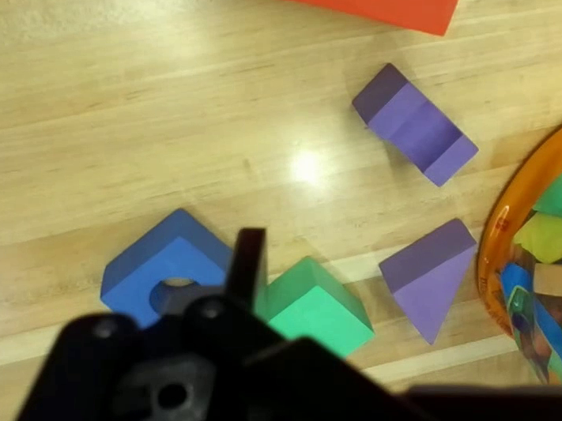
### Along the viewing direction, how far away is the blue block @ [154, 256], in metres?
~0.389 m

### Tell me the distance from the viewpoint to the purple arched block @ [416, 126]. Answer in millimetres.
~379 mm

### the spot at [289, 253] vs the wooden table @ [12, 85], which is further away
the spot at [289, 253]

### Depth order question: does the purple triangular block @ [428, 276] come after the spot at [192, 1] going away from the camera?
yes

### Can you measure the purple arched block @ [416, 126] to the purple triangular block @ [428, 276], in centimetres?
~12.0 cm

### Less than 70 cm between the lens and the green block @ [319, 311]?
yes

